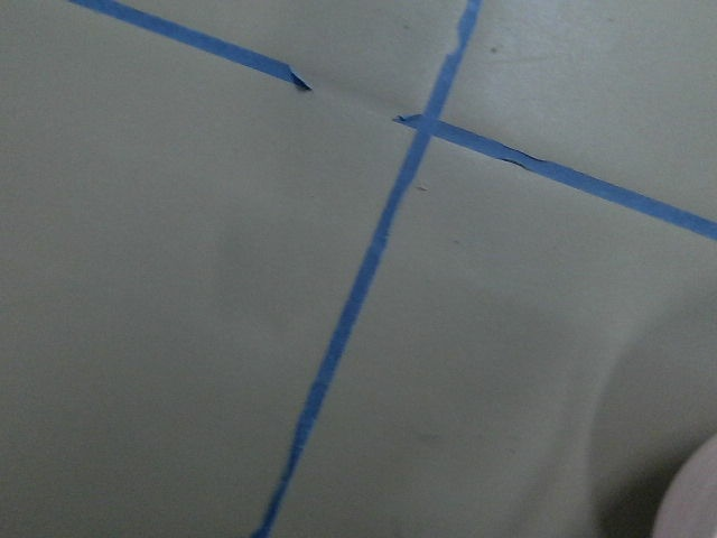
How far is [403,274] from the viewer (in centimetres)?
30.1

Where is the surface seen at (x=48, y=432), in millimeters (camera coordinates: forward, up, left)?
(295, -94, 178)

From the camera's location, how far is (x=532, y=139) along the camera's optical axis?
0.307m

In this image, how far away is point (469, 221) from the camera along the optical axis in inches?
11.95

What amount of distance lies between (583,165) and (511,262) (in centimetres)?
7.2

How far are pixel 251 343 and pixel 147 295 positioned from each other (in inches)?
2.63

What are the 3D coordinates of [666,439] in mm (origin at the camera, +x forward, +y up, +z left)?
(295, -99, -175)

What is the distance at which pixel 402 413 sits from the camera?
0.972ft

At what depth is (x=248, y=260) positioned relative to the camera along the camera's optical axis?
0.991ft

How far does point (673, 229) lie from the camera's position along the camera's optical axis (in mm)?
303

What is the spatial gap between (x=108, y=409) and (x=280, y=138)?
186 mm

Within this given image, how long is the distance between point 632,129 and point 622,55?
0.150 ft

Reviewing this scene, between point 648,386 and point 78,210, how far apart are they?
0.346m

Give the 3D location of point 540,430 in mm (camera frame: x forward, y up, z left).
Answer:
(295, -93, -103)

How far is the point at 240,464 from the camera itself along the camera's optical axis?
11.57 inches

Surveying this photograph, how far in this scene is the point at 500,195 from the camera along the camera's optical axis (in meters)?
0.305

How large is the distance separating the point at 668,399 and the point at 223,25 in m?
0.341

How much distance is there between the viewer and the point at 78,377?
29.7 centimetres
